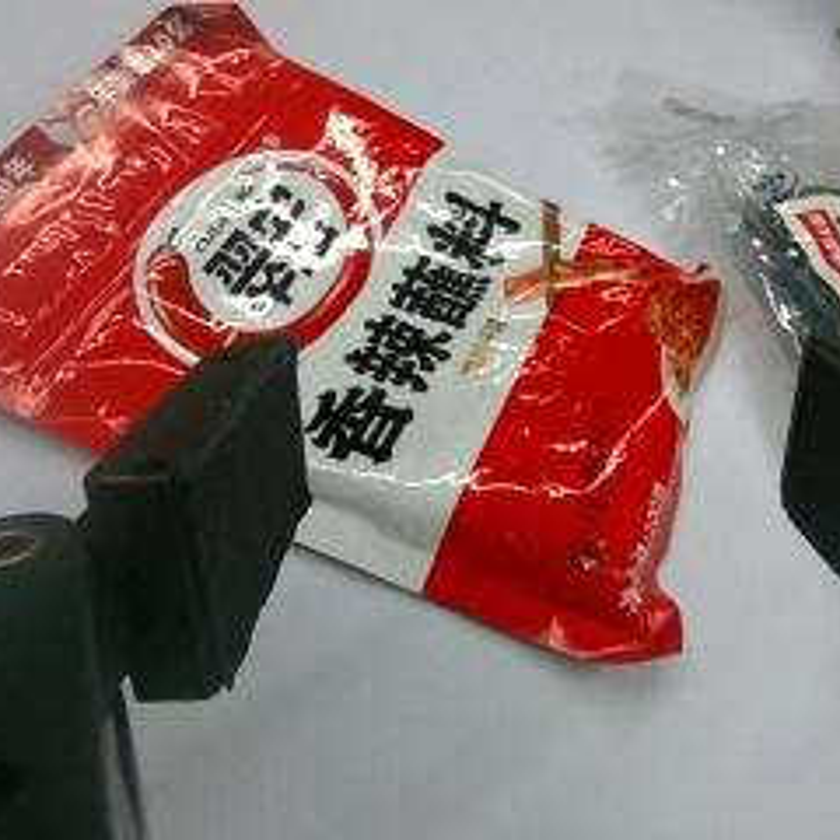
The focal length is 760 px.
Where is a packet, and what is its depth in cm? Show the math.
Position in the image: (215, 208)
Edges: (8, 148), (673, 500)
Apparent span = sqrt((673 - 8)^2 + (500 - 148)^2) = 752 px
True span ≈ 21.0 cm
Depth = focal length * true span / apparent span = 760 * 21.0 / 752 = 21.2 cm
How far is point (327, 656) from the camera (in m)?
0.180
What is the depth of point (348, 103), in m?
0.263
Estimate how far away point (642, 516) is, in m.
0.198
